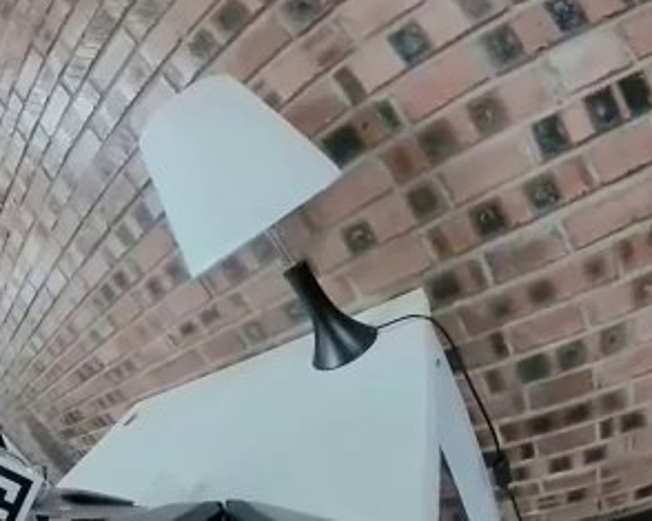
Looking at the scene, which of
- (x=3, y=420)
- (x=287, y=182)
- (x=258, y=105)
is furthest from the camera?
(x=3, y=420)

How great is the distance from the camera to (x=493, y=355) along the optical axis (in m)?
0.520

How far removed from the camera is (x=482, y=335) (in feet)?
1.691

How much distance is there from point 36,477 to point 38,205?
727 millimetres

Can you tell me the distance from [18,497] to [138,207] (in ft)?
1.749

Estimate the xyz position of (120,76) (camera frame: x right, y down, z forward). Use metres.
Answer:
(-0.325, -0.340, 0.491)

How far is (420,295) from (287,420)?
0.256m

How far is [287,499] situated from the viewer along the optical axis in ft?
0.770

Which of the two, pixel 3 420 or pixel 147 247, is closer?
pixel 147 247

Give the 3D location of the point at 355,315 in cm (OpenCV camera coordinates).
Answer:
(4.9, 8.6, 53.9)

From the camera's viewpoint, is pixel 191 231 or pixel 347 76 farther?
pixel 347 76

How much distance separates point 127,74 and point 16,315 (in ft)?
3.038

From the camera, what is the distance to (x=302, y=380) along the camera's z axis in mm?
433

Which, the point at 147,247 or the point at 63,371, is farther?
the point at 63,371

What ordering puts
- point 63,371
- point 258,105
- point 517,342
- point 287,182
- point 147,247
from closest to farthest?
point 287,182, point 258,105, point 517,342, point 147,247, point 63,371

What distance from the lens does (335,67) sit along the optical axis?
0.442m

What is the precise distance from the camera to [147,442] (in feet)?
1.586

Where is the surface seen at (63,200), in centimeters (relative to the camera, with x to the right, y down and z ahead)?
(-56.6, -16.5, 60.4)

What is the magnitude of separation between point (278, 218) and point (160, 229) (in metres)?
0.376

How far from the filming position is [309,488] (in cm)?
23.7

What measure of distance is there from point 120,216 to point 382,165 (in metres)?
0.487

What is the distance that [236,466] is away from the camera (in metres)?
0.309

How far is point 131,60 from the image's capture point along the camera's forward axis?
480 millimetres
